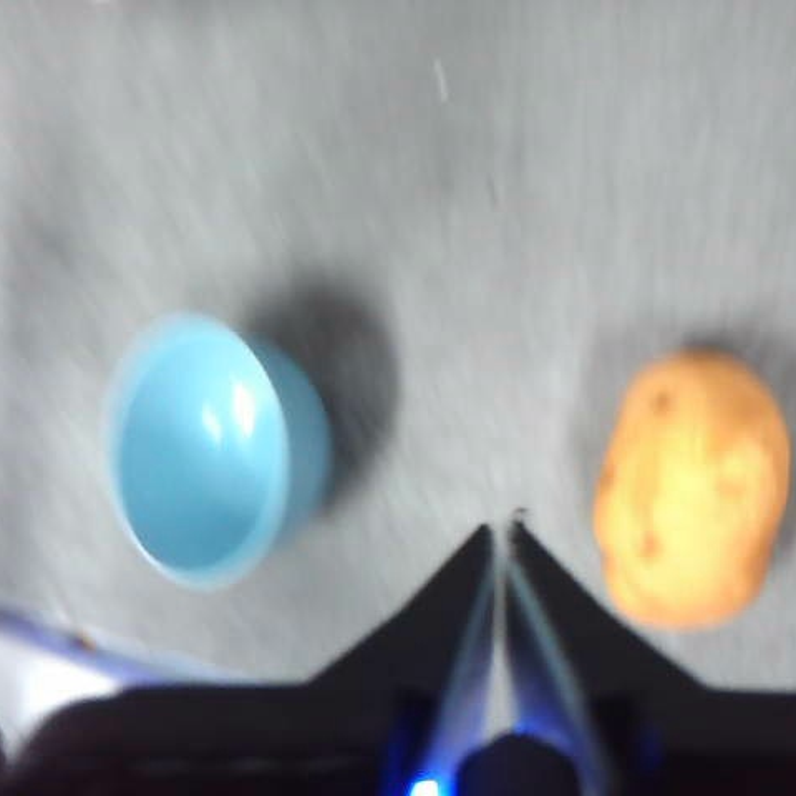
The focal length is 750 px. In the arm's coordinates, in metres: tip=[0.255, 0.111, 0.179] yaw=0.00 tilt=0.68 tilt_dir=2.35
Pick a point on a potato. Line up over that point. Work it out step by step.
Potato: pixel (692, 488)
Spot straight below the gripper: (689, 511)
Offset right in the image ≈ 0.001 m
Offset up in the image ≈ 0.007 m
Image right, in the arm's axes = (cos(yaw), sin(yaw)) = (cos(0.00), sin(0.00)) = (1.000, 0.000)
Image up, in the arm's axes = (-sin(yaw), cos(yaw)) = (0.000, 1.000)
Move = offset right × image right + offset up × image up = 0.001 × (1.000, 0.000) + 0.007 × (0.000, 1.000) = (0.001, 0.007) m
Target = tip + move = (0.255, 0.111) + (0.001, 0.007) = (0.256, 0.118) m
Length of the move = √(0.001² + 0.007²) = 0.007 m
Lined up before the move (within 0.02 m)? 0.007 < 0.02, so yes
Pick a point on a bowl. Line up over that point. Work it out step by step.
Bowl: pixel (213, 450)
Spot straight below the gripper: (689, 511)
Offset right in the image ≈ -0.269 m
Offset up in the image ≈ 0.019 m
Image right, in the arm's axes = (cos(yaw), sin(yaw)) = (cos(0.00), sin(0.00)) = (1.000, 0.000)
Image up, in the arm's axes = (-sin(yaw), cos(yaw)) = (0.000, 1.000)
Move = offset right × image right + offset up × image up = -0.269 × (1.000, 0.000) + 0.019 × (0.000, 1.000) = (-0.269, 0.019) m
Target = tip + move = (0.255, 0.111) + (-0.269, 0.019) = (-0.014, 0.130) m
Length of the move = √((-0.269)² + 0.019²) = 0.270 m
Lined up before the move (within 0.02 m)? 0.270 ≥ 0.02, so no
